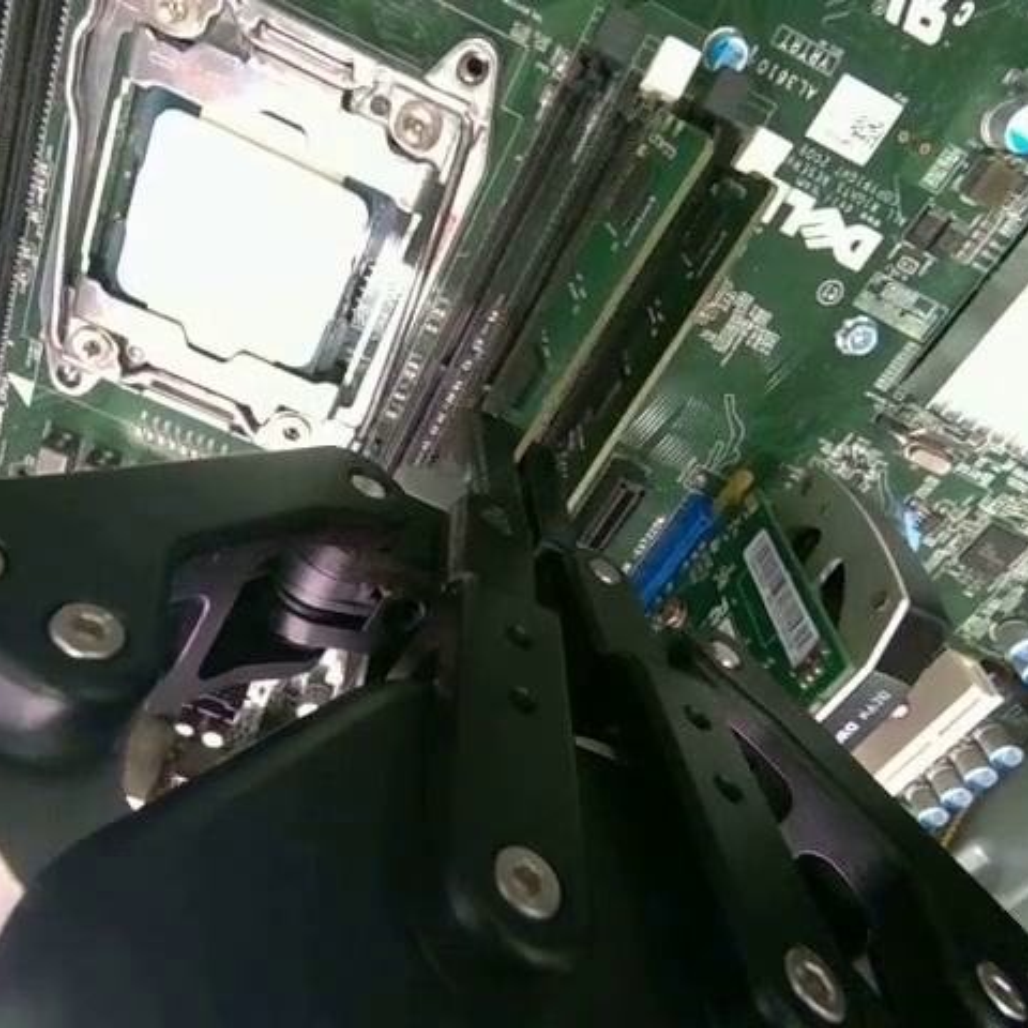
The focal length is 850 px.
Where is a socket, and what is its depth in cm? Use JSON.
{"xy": [236, 223], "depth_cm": 16.4}
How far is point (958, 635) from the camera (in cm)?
21.0
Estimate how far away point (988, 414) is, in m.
0.170
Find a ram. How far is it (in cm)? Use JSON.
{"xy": [611, 292], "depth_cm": 15.4}
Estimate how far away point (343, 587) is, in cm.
11.5
